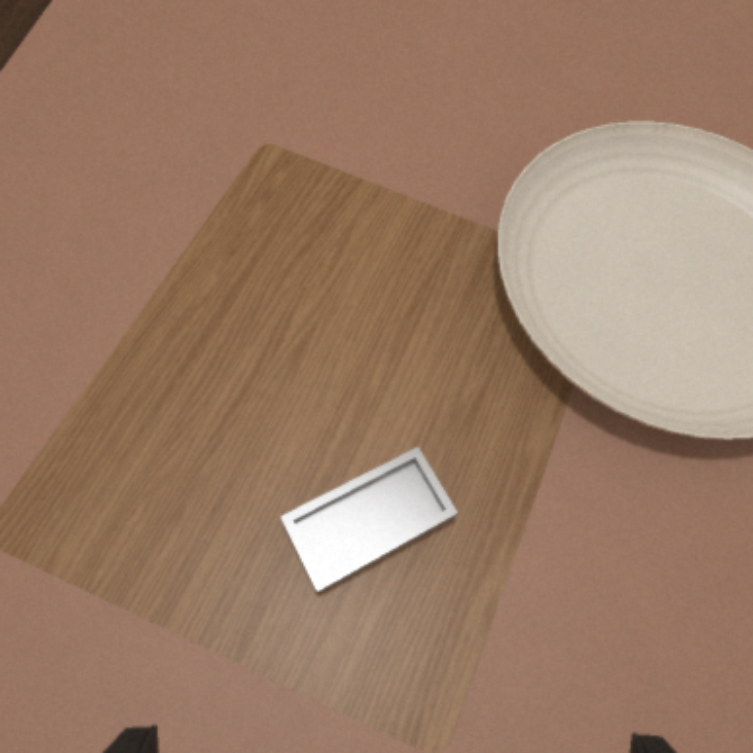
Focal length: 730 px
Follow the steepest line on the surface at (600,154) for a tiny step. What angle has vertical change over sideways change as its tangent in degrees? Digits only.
36
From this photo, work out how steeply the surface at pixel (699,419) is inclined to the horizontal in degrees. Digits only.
30
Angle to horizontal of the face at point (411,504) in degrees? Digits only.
0
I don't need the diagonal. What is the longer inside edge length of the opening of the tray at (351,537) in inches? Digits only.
3
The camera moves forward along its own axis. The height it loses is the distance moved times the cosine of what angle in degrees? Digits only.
26
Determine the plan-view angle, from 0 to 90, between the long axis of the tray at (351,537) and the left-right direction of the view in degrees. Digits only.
29
